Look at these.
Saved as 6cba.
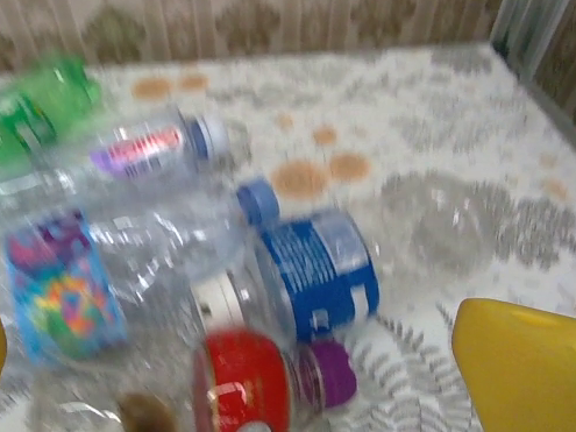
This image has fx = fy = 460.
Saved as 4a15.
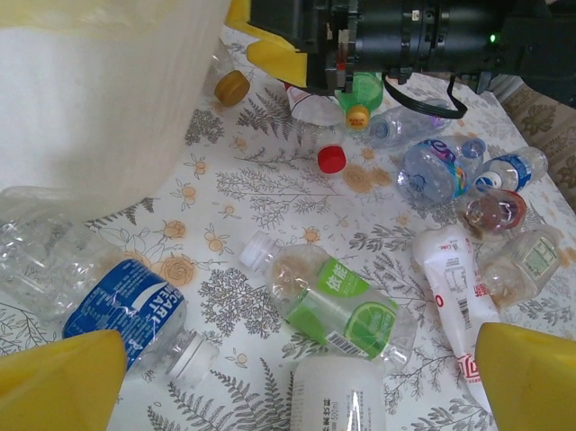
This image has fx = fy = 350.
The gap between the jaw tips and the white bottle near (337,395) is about 16.0 cm.
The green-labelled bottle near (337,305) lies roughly 19.0 cm from the fingertips.
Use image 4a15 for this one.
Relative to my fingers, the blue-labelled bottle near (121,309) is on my left.
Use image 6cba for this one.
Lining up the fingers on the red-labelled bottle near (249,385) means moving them 1.0 cm to the right and 9.7 cm down.
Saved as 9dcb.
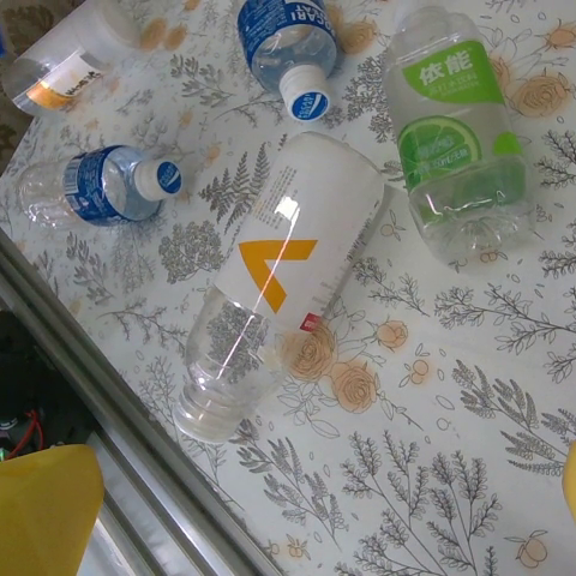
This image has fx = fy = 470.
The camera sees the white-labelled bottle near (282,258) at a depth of 24.7 cm.
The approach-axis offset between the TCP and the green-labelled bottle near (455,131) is 16.4 cm.
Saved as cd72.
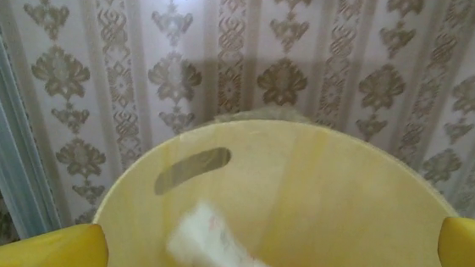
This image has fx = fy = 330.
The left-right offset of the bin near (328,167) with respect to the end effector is 6.6 cm to the right.
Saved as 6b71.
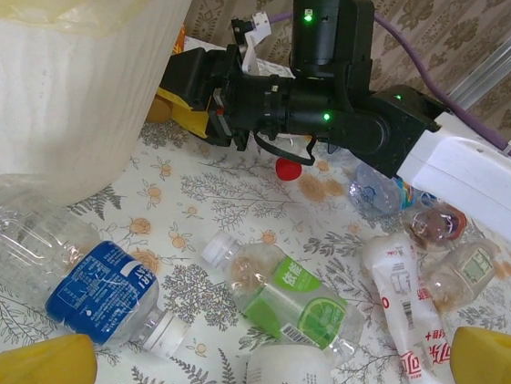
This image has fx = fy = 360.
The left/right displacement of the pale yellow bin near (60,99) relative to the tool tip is 12.2 cm to the left.
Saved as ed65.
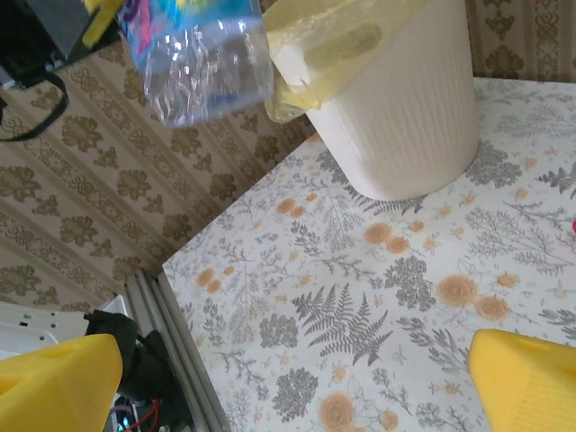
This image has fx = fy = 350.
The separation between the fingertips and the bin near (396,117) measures 39.7 cm.
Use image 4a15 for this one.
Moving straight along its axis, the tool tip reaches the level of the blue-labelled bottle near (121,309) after 9.2 cm.
